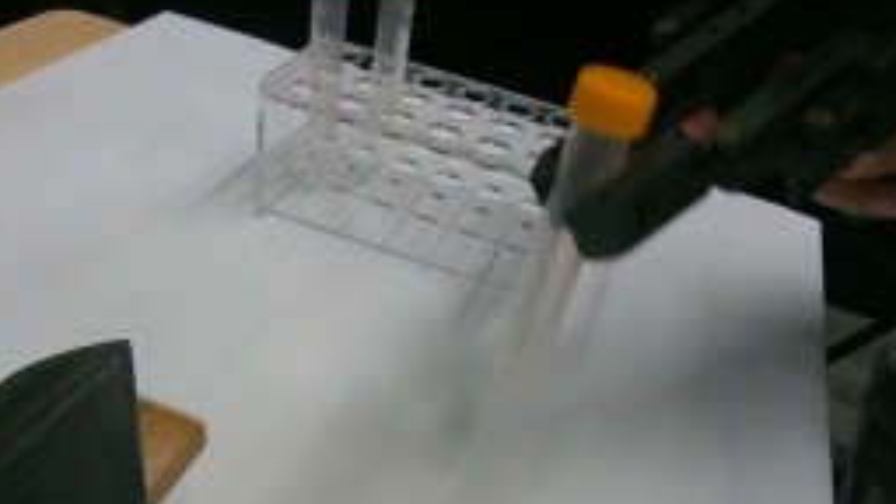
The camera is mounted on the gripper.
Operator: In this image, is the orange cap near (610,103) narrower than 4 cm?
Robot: Yes.
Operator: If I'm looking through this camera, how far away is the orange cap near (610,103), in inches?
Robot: 7.7 in.
